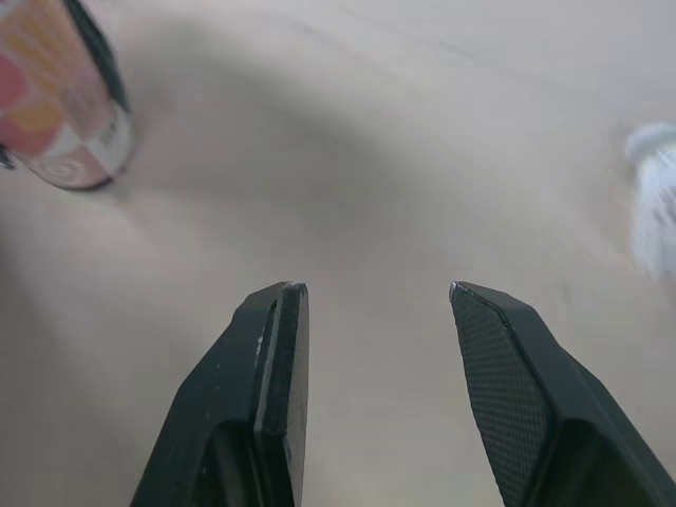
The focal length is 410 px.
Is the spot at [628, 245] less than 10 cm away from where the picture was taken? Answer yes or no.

no

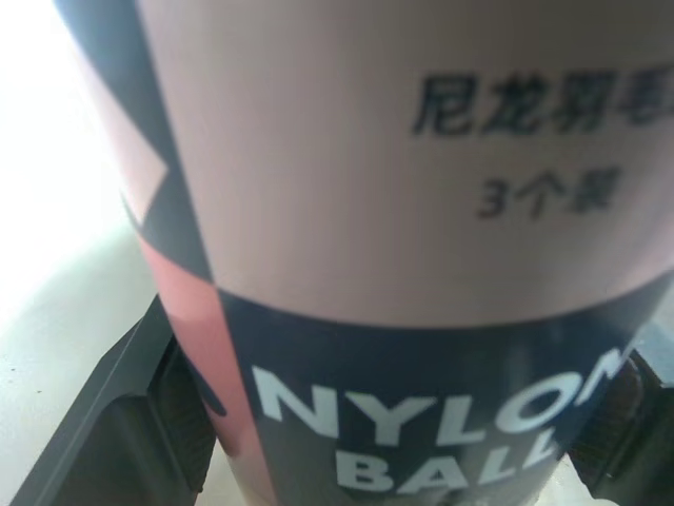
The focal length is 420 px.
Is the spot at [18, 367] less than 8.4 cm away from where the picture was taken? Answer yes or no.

no

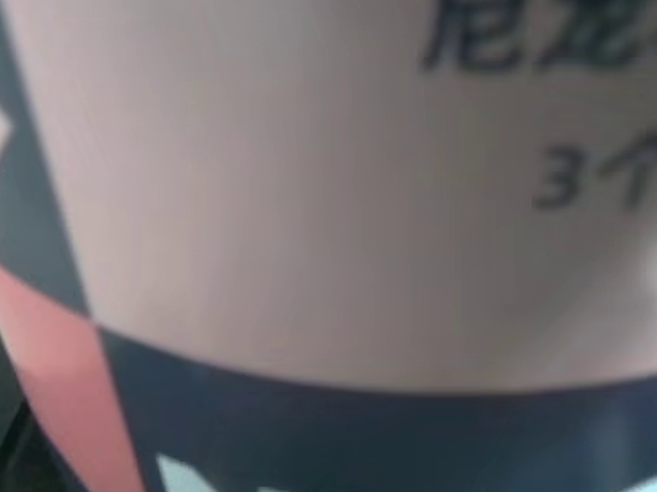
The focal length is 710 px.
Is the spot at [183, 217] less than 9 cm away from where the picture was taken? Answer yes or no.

yes

